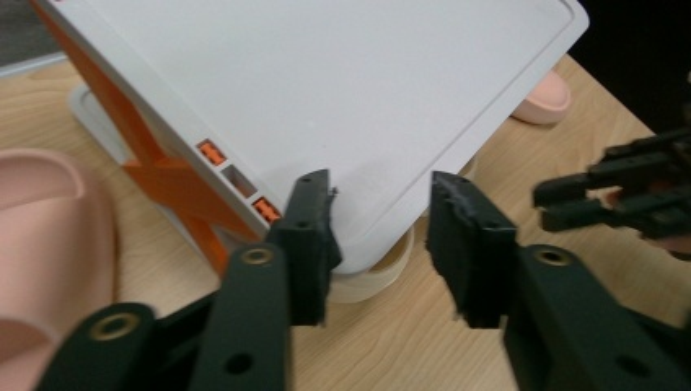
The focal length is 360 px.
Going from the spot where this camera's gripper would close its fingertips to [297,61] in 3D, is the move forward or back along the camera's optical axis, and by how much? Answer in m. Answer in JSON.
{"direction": "forward", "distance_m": 0.025}

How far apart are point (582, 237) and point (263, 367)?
414 millimetres

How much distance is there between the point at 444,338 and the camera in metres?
0.28

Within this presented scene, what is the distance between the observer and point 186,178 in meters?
0.14

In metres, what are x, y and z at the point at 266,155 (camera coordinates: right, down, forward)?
(-0.027, -0.014, 0.119)

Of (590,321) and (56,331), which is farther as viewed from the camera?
(56,331)

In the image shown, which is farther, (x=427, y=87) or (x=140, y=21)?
(x=427, y=87)

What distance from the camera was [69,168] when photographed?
22.9 cm

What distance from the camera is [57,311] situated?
173 mm

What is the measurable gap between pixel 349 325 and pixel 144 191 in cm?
18.2

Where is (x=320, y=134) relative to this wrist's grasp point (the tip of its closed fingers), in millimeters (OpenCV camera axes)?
(-19, -30, 15)

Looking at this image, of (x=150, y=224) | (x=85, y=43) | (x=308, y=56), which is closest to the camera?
(x=85, y=43)

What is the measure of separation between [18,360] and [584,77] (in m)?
0.66

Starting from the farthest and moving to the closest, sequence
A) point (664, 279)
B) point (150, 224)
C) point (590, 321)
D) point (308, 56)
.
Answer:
point (664, 279) → point (150, 224) → point (308, 56) → point (590, 321)

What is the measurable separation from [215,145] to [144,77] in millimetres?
34

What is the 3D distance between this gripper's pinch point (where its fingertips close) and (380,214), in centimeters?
0.8

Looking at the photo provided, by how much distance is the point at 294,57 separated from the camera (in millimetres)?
139

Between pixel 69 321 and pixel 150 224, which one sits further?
pixel 150 224

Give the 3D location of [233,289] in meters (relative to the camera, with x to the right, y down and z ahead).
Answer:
(-0.020, 0.017, 0.064)

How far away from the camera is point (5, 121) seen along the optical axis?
26.9 cm

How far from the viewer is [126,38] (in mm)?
121

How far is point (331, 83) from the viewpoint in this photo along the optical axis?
14.0 centimetres

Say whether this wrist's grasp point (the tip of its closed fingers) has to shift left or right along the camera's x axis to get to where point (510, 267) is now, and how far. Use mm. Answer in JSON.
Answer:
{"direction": "right", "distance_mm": 26}

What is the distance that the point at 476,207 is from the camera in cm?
8.3

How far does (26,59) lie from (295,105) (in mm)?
1369

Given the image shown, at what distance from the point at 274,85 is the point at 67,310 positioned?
0.16 metres

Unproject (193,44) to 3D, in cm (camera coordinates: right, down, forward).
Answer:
(-5.5, -5.5, 12.8)
